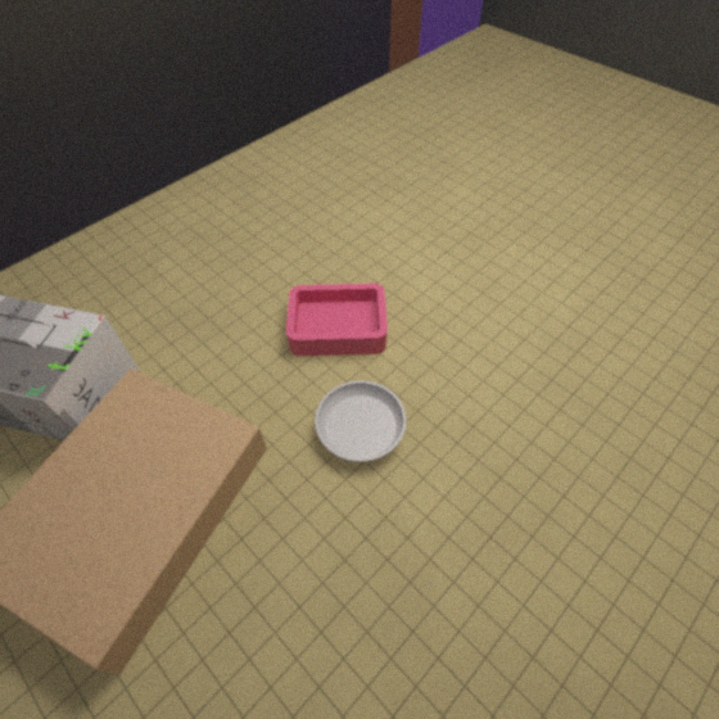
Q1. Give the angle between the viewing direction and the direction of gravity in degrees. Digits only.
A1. 36

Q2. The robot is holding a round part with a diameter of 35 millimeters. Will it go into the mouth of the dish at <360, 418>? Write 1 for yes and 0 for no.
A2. 1

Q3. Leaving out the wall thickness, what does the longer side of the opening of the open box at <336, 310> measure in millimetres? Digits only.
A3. 71

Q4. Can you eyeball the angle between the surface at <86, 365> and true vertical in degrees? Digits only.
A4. 0

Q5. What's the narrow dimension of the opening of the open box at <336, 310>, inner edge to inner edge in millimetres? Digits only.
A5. 49

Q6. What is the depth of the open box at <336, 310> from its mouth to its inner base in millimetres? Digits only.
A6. 17

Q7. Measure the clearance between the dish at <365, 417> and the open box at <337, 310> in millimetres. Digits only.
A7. 36

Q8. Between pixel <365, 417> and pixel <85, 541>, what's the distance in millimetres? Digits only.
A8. 200

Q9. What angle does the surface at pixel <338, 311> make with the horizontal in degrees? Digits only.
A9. 0

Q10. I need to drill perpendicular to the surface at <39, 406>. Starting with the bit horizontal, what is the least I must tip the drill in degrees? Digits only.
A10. 0

